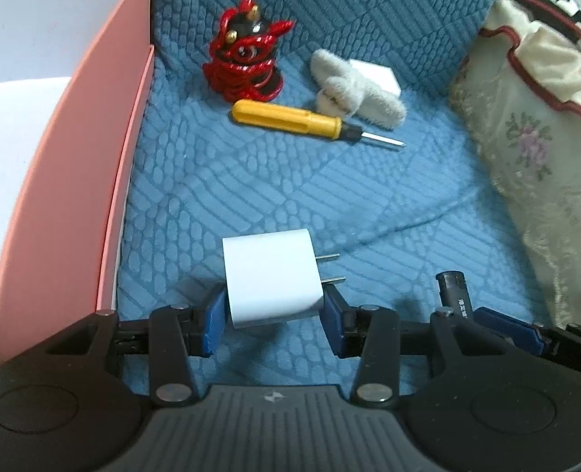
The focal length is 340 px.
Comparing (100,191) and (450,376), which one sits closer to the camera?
(450,376)

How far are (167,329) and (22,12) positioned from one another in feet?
1.041

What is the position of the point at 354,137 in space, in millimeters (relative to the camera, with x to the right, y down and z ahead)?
(58, -88, 297)

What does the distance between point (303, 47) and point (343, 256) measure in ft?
0.739

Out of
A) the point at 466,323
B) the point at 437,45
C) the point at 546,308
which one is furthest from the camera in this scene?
the point at 437,45

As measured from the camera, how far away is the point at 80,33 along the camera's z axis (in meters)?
0.225

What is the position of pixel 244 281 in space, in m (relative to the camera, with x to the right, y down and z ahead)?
(-0.020, 0.020, 0.146)

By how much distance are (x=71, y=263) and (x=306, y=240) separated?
10.7 centimetres

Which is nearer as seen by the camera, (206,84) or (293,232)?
(293,232)

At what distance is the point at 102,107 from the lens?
15.2 centimetres

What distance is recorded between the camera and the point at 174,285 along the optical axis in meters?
0.206

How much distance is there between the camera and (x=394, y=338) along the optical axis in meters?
0.088

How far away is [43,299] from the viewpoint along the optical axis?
3.70 inches

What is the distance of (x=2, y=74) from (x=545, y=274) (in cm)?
58.9

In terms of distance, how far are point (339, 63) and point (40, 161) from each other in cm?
29.0

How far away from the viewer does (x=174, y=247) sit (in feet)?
0.713

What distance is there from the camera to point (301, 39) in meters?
0.311

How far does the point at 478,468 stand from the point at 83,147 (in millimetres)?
173

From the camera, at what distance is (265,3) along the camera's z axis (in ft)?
0.885

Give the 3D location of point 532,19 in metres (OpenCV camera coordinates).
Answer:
(0.287, -0.243, 0.260)

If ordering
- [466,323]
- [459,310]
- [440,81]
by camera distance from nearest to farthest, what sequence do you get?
[466,323] < [459,310] < [440,81]

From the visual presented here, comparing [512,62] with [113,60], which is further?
[512,62]

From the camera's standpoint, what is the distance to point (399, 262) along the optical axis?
9.87 inches
